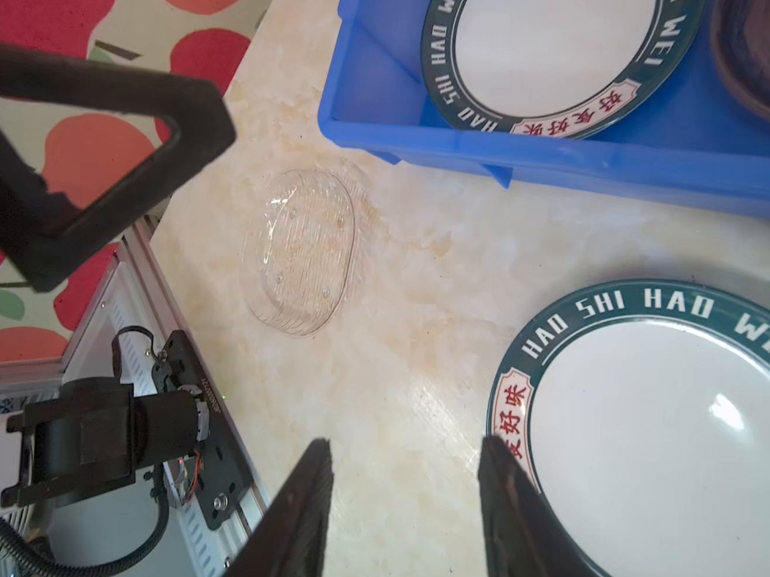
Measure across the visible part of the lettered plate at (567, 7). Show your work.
Real size ≈ 17.8 cm
Opposite edges: (425, 19), (700, 19)
Size in the image = 700 - 425 = 275 px
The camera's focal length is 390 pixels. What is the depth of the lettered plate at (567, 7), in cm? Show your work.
Distance = focal length * real size / size in the image = 390 * 17.8 / 275 = 25.2 cm
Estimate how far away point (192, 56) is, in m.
0.518
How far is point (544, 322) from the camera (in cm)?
23.9
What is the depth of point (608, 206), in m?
0.246
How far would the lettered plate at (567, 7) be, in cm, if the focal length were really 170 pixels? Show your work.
Distance = focal length * real size / size in the image = 170 * 17.8 / 275 = 11.0 cm
